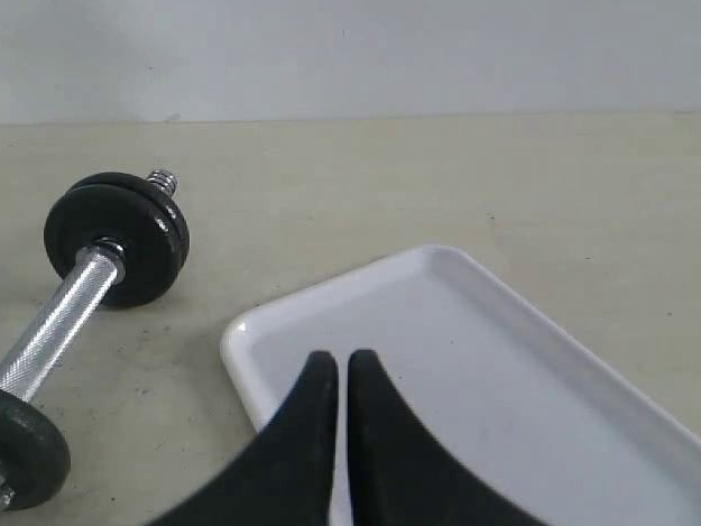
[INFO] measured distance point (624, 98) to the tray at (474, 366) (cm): 45.4
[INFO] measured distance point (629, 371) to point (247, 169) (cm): 38.2
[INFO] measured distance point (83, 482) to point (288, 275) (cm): 18.7
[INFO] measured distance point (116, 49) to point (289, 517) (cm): 65.2
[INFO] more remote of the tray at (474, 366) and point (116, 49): point (116, 49)
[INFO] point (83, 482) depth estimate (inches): 11.3
